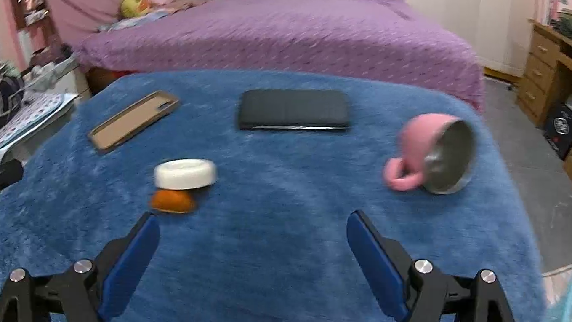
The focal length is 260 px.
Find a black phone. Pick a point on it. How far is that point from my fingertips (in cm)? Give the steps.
Where the fingertips would meet: pixel (254, 212), depth: about 12.9 cm
Black phone: pixel (292, 114), depth: about 33.6 cm
Forward = object depth - fingertip depth = 33.6 - 12.9 = 20.7 cm
Right of the fingertips: about 5.2 cm
Down from the fingertips: about -7.0 cm
Straight-line distance = sqrt(forward^2 + right^2 + down^2) = sqrt(20.7^2 + 5.2^2 + (-7.0)^2) = 22.5 cm
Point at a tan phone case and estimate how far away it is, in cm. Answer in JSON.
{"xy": [132, 126], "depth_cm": 36.8}
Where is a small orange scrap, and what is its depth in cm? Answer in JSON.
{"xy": [171, 202], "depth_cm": 23.4}
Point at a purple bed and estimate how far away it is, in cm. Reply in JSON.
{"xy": [292, 35], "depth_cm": 90.7}
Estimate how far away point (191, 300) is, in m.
0.168
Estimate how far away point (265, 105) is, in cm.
35.7
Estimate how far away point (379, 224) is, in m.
0.207
